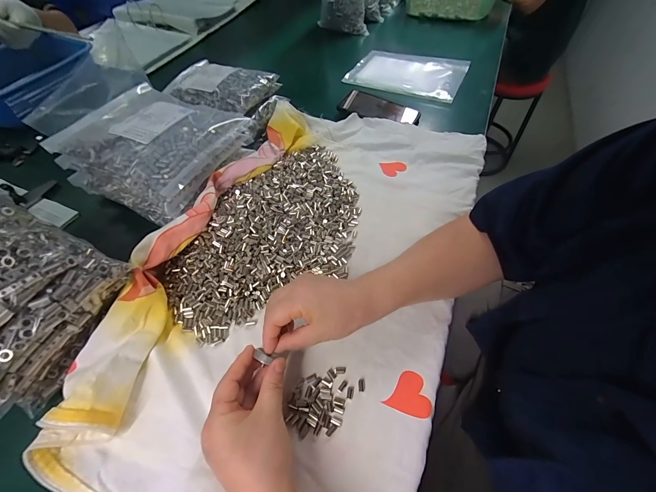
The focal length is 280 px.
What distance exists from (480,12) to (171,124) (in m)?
0.957

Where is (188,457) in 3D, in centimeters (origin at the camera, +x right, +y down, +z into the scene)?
(-13.0, 19.7, 26.3)

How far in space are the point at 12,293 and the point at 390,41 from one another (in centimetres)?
110.8

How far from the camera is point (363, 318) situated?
273 mm

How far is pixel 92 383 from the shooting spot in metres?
0.266

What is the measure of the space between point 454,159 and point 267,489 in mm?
515

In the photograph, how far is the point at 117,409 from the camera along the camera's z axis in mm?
273

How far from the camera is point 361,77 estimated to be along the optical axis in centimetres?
69.3

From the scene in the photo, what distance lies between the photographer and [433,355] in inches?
12.50

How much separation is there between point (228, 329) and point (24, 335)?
17.4cm

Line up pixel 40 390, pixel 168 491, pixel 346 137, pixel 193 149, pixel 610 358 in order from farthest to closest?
pixel 346 137 → pixel 193 149 → pixel 40 390 → pixel 168 491 → pixel 610 358

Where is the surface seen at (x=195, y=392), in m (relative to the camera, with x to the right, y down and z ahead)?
(-0.138, 0.153, 0.295)

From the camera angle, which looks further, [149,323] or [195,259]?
[195,259]

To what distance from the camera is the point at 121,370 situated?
28.9cm

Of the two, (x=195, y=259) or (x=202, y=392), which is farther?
(x=195, y=259)

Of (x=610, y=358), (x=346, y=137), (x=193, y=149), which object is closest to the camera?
(x=610, y=358)

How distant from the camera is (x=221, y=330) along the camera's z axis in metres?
0.340

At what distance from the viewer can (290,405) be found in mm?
291

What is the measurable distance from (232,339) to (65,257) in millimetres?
181

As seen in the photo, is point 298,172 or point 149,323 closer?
point 149,323

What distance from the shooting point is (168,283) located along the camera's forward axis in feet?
1.238

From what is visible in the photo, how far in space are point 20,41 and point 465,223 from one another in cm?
99.4

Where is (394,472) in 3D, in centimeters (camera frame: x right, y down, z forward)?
(6.1, 20.9, 26.1)
